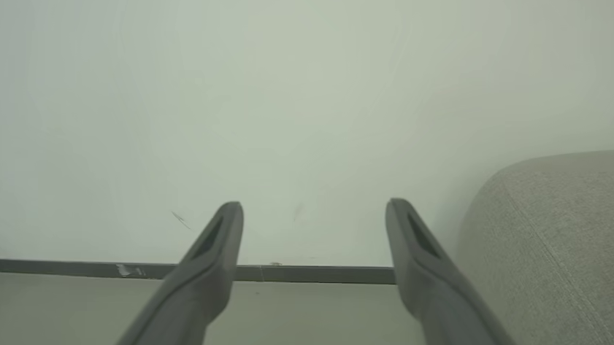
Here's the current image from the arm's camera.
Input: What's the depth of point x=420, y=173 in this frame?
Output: Close to 0.62 meters.
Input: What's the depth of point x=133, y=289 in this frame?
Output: Close to 0.82 meters.
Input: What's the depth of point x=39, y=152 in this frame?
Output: Close to 0.72 meters.
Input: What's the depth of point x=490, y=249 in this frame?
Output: Close to 0.44 meters.
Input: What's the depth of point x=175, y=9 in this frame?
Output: Close to 0.55 meters.
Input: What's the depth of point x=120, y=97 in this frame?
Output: Close to 0.64 meters.
